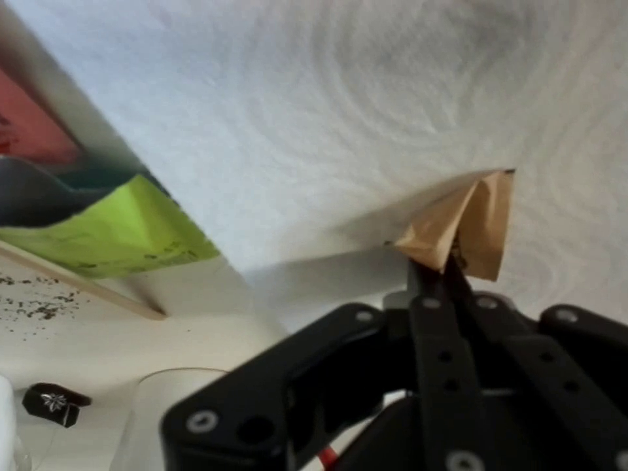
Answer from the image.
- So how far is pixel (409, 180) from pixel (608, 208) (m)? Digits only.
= 0.064
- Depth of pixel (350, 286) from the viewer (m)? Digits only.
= 0.167
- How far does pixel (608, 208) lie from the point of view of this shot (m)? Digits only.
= 0.143
